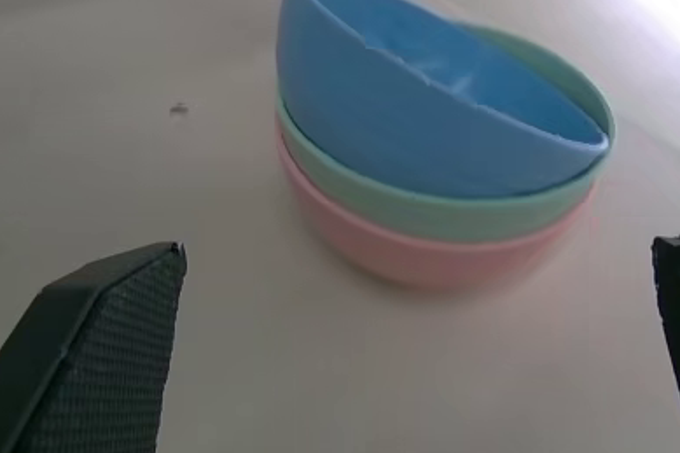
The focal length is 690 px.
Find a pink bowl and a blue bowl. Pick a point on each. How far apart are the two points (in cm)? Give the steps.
Pink bowl: pixel (418, 263), depth ~ 27.0 cm
Blue bowl: pixel (425, 109), depth ~ 23.4 cm
Gap across the image ~ 5.6 cm
Depth gap = 27.0 - 23.4 = 3.6 cm
Total distance = sqrt(gap across the image**2 + depth gap**2) = sqrt(5.6**2 + 3.6**2) = 6.7 cm
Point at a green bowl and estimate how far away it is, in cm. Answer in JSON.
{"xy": [425, 216], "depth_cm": 25.4}
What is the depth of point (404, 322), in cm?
26.4
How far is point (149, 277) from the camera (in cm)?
8.7
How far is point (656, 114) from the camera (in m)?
0.431
